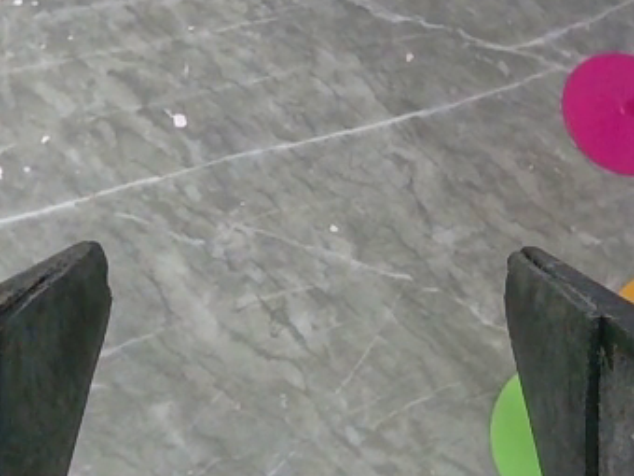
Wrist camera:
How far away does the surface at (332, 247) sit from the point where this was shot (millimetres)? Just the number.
374
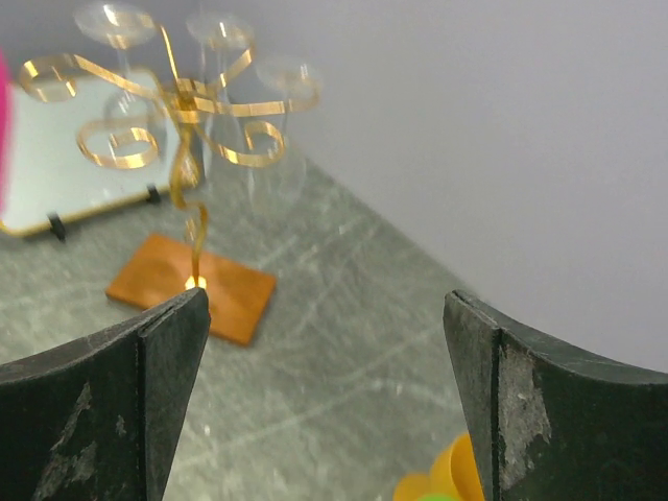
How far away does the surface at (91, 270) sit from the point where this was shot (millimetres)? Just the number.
598
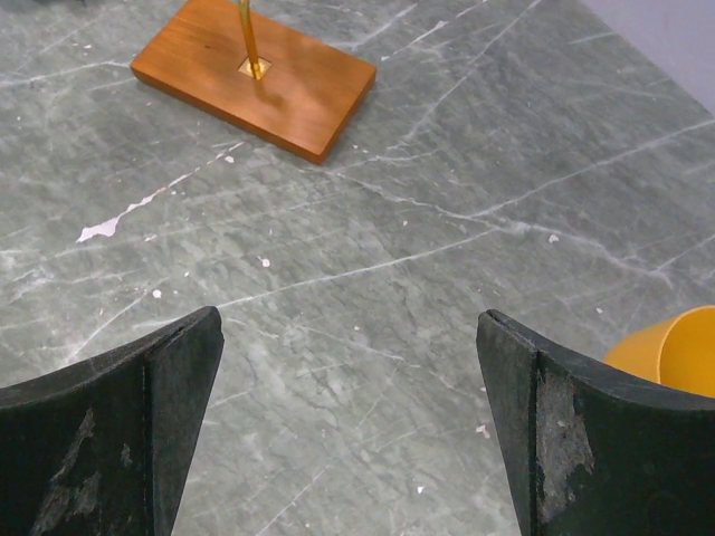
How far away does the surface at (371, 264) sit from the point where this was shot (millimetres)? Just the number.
392
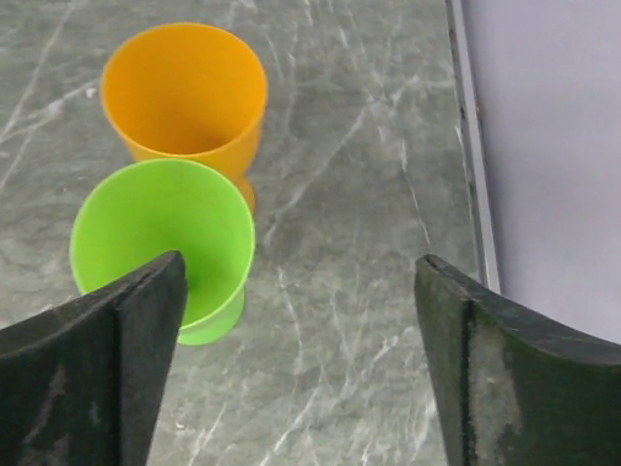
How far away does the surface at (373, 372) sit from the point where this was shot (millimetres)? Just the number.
382
